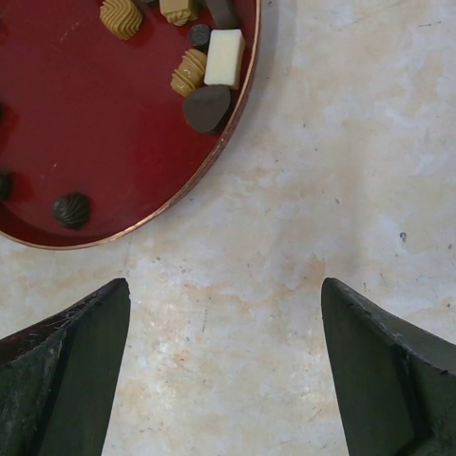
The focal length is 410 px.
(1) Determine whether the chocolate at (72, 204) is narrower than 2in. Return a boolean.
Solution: True
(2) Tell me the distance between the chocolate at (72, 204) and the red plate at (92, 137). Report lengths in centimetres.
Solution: 5.6cm.
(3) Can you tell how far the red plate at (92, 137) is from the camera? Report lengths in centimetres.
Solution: 32.2cm.
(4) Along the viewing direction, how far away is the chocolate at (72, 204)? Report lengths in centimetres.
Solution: 30.8cm.
